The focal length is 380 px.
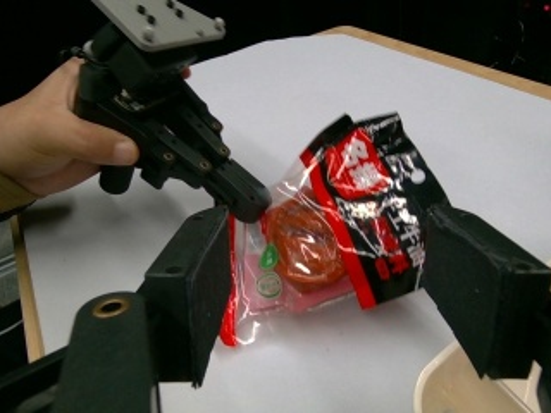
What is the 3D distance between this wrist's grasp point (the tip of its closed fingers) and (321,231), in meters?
0.10

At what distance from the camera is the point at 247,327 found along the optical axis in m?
0.23

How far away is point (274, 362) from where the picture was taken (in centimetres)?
21.3

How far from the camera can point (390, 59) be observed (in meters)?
0.51

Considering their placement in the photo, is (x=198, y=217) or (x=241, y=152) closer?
(x=198, y=217)

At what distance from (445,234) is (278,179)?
258 mm

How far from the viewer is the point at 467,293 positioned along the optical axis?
78mm

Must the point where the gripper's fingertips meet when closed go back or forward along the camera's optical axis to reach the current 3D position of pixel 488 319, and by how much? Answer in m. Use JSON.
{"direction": "back", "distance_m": 0.041}

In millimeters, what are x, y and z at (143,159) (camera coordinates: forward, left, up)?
(237, 81, 29)

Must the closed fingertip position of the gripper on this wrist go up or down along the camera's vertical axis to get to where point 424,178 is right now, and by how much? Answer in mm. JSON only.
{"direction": "up", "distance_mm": 22}

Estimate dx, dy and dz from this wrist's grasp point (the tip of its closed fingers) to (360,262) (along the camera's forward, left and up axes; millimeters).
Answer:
(82, -30, -23)

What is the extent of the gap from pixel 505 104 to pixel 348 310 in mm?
312

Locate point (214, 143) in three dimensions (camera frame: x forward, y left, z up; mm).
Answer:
(250, 40, 42)

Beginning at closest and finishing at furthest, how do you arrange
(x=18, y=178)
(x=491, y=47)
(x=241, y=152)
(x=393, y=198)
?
(x=393, y=198) → (x=18, y=178) → (x=241, y=152) → (x=491, y=47)

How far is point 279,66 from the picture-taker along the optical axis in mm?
539

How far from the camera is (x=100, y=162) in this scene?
23.3cm

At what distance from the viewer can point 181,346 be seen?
71mm

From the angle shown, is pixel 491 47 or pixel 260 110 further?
pixel 491 47

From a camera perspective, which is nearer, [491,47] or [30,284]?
[30,284]

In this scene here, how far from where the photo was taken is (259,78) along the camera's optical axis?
51.2cm

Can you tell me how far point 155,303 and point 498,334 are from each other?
2.55 inches

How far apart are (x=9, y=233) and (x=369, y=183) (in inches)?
61.83

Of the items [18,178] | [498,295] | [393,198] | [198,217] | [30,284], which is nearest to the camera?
[498,295]

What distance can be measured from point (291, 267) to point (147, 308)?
15.2cm

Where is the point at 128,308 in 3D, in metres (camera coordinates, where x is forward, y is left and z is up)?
(0.065, 0.025, -0.017)

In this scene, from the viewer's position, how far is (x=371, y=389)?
19.4cm

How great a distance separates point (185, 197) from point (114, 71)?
14.0 centimetres
